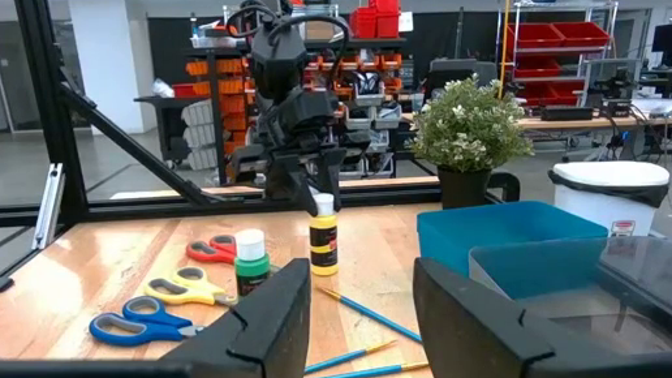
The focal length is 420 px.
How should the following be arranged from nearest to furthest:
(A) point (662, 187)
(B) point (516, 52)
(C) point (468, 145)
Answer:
(C) point (468, 145) → (A) point (662, 187) → (B) point (516, 52)

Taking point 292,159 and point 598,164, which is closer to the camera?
point 292,159

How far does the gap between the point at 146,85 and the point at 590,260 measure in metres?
5.068

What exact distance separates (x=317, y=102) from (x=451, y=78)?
2117 millimetres

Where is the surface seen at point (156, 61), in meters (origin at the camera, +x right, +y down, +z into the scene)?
(-1.841, -1.299, 4.289)

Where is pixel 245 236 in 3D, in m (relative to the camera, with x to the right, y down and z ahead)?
(-0.085, 0.044, 0.389)

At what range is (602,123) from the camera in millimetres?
2423

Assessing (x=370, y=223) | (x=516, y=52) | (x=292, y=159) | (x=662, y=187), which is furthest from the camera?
(x=516, y=52)

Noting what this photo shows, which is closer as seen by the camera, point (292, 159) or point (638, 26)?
point (292, 159)

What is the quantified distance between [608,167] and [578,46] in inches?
96.80

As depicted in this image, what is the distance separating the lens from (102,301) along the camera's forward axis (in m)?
0.467

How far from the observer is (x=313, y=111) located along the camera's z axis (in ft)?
1.588

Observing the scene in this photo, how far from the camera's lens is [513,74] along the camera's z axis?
3795mm

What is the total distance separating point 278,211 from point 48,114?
40.5 cm

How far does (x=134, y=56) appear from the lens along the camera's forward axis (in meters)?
4.636

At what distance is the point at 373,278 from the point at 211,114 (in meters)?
2.491

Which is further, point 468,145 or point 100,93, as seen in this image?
point 100,93

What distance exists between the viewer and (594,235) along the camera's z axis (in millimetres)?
487

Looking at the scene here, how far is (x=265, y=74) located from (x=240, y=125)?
7.388ft

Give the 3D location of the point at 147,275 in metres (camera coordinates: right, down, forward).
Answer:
(-0.241, 0.111, 0.525)

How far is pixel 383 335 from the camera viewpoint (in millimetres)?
403

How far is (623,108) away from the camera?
2501 millimetres

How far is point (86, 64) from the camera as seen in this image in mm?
4611
